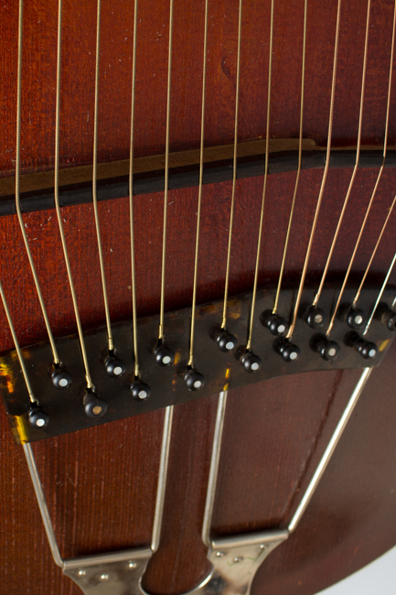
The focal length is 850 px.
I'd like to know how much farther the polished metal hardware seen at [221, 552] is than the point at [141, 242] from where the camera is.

I'd say 5.0 cm.

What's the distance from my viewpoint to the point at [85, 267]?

27.3 cm from the camera.

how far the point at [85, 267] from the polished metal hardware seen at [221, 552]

approx 12.8 cm

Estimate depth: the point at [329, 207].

Around 29.7 cm.

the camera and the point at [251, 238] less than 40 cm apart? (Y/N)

Y.

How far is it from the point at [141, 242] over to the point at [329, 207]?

It comes to 6.9 cm.

